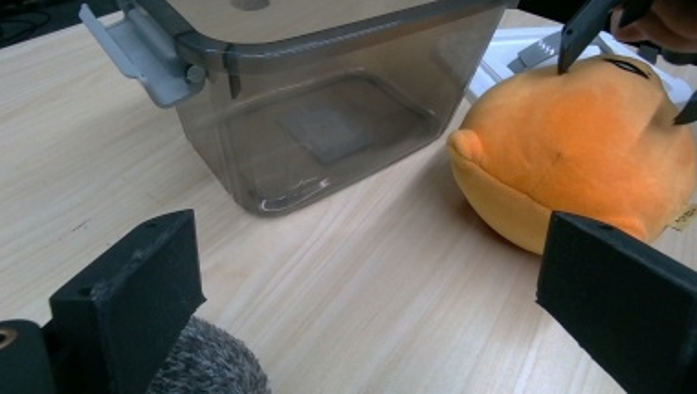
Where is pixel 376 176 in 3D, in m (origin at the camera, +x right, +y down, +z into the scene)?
(0.021, -0.015, 0.303)

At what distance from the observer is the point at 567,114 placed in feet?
0.695

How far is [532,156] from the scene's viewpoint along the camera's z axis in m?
0.214

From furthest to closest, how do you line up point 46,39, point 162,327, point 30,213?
point 46,39 > point 30,213 > point 162,327

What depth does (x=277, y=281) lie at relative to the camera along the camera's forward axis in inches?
9.25

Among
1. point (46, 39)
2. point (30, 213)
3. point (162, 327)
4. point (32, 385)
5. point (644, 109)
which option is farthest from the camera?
point (46, 39)

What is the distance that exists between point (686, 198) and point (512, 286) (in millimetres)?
102

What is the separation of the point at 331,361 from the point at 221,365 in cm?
6.9

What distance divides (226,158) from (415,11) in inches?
5.14

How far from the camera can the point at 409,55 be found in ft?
0.765

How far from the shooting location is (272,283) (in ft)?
0.765

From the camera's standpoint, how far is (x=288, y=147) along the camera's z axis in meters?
0.225

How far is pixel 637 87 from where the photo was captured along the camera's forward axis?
21.9 cm

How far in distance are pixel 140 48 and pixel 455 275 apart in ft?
0.703

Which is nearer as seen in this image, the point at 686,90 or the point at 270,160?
the point at 270,160

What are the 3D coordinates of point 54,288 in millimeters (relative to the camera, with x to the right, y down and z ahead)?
(-166, 52, 216)

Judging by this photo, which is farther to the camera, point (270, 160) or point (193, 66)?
point (270, 160)

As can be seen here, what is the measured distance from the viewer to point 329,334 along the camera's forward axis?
21.6 cm

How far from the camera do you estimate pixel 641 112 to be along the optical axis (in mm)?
210

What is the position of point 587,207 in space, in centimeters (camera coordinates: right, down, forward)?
(12.1, 0.6, 20.4)

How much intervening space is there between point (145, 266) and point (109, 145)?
27.6 centimetres

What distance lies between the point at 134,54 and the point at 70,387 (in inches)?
6.66

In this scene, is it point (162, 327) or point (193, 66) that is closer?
point (162, 327)
